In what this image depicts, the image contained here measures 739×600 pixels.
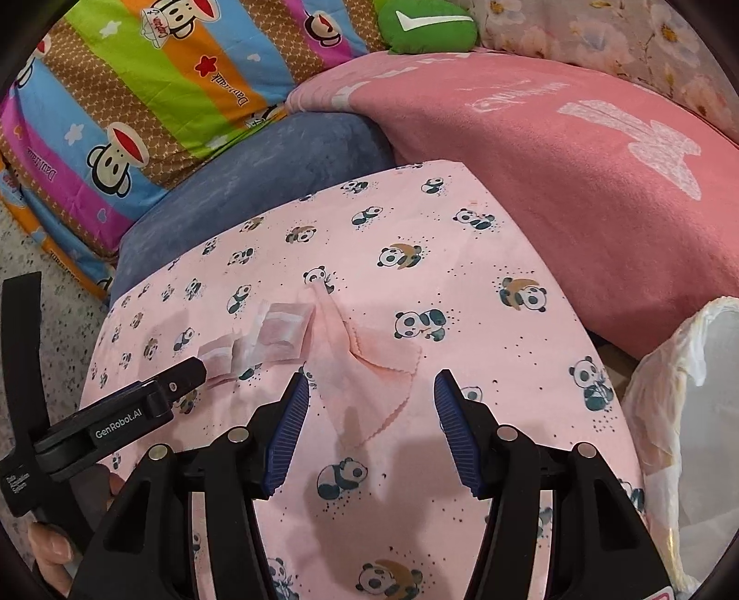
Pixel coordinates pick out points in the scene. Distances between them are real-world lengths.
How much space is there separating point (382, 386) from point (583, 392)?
0.410 feet

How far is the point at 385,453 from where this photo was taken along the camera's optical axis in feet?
0.483

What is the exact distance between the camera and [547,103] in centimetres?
25.8

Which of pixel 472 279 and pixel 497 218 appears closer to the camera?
pixel 472 279

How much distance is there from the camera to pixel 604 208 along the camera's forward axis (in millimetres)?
210

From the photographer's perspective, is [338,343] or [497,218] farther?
[497,218]

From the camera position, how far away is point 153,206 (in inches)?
24.88

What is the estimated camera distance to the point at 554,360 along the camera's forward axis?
0.481 feet

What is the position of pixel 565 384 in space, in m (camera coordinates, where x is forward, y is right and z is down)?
(0.136, 0.114, 0.043)

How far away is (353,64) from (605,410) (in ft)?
3.350

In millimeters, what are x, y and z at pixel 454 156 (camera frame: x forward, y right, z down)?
(375, 126, -234)

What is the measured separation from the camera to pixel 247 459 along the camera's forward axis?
0.069 meters

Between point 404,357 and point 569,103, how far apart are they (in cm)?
42.9

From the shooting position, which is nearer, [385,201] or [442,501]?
[442,501]

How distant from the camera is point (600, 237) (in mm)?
235

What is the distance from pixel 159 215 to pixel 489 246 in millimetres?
743

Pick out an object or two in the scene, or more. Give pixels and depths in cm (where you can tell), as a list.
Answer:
- pink scalloped tissue (364, 383): 17.5 cm
- striped monkey-print quilt (138, 106)
- darker pink blanket (554, 175): 24.6 cm
- white plastic bag (688, 415)

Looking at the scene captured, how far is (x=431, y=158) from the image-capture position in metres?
0.429
